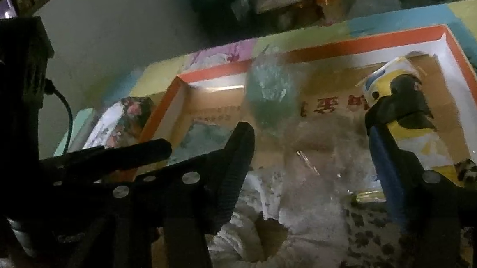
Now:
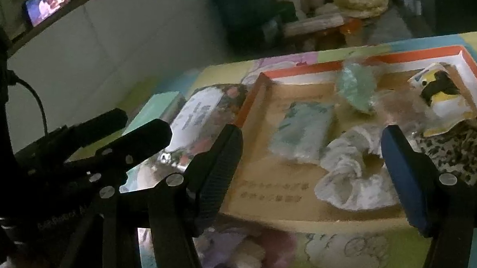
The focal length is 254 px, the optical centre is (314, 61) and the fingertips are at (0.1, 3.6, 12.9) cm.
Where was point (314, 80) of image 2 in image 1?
[237, 83]
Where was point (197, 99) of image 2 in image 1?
[103, 120]
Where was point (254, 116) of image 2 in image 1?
[168, 134]
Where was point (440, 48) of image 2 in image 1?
[415, 30]
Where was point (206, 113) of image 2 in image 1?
[103, 139]
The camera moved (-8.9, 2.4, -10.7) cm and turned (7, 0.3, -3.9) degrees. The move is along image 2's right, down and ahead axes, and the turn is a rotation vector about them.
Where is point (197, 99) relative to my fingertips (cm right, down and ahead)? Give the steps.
Match in image 1: (103, 120)
Lens distortion: too large to triangulate
Depth by eye ~ 30.3 cm
Right of the camera ~ -15.3 cm
Down from the camera ~ 5.0 cm
Offset = (right, down, depth) - fingertips = (-15.3, 5.0, 30.3) - (0.1, 3.6, 12.9) = (-15.4, 1.4, 17.4) cm
Between the fingers? no
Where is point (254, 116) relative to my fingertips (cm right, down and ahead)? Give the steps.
Match in image 1: (168, 134)
Lens distortion: too large to triangulate
Depth by eye ~ 33.0 cm
Right of the camera ~ -8.0 cm
Down from the camera ~ 7.4 cm
Offset = (right, down, depth) - fingertips = (-8.0, 7.4, 33.0) - (0.1, 3.6, 12.9) = (-8.1, 3.8, 20.1) cm
Between the fingers? no
